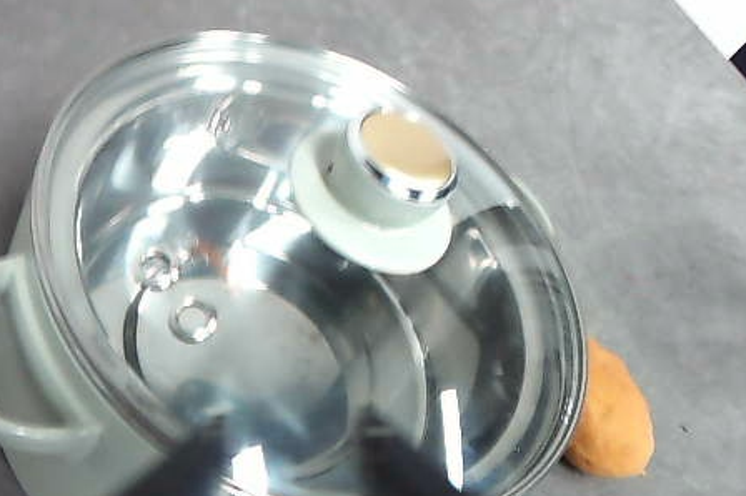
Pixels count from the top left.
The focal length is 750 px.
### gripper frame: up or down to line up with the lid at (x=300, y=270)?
Down.

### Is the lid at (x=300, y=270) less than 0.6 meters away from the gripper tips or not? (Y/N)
Y.

